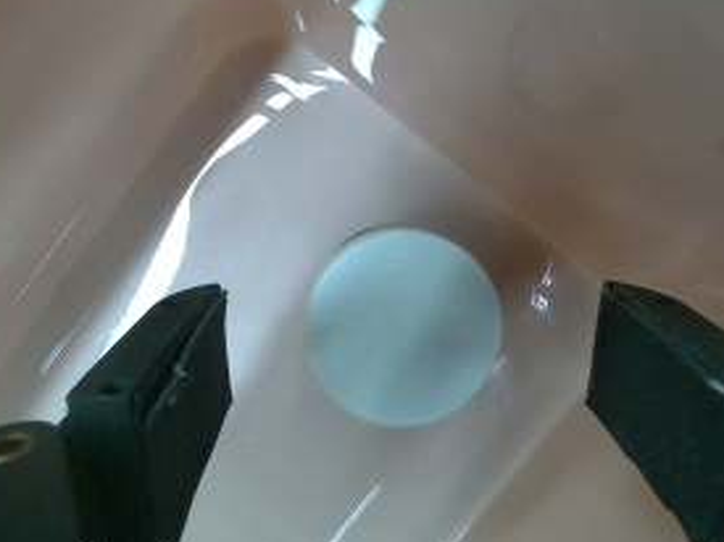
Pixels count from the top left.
> Next, the distance between the spot at (x=527, y=356) and the spot at (x=243, y=11).
(A) 5.1 inches
(B) 3.4 inches
A
> In the actual world, the spot at (x=248, y=338) is how far from the spot at (x=527, y=503)?
(A) 1.4 inches
(B) 2.8 inches
(C) 2.0 inches
(D) 4.0 inches
D
> Let me know the depth of the spot at (x=527, y=503).
(A) 7.0 inches
(B) 12.4 inches
A
> Let me know whether the spot at (x=606, y=232) is farther from the camera than 10 inches.
(A) No
(B) Yes
A
> Need depth of the spot at (x=527, y=356) from the camera.
(A) 14.2 inches
(B) 6.8 inches
(C) 3.3 inches
B
> What depth would a depth sensor at the camera report for the spot at (x=248, y=338)?
(A) 6.6 inches
(B) 4.6 inches
(C) 3.2 inches
A
